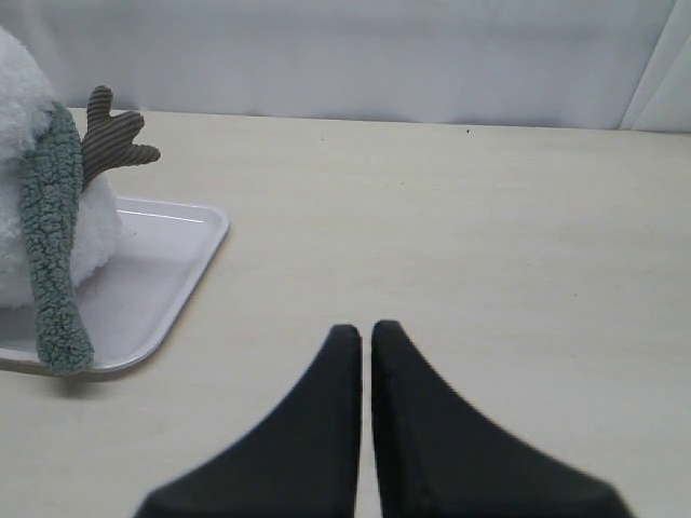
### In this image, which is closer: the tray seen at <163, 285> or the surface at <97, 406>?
The surface at <97, 406> is nearer.

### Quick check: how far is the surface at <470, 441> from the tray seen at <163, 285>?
Estimated: 356 millimeters.

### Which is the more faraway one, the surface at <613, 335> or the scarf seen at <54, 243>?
The surface at <613, 335> is the farther one.

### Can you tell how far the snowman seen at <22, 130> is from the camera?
I'd say 279 millimeters.

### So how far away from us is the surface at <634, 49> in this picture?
Roughly 573 millimeters from the viewpoint.

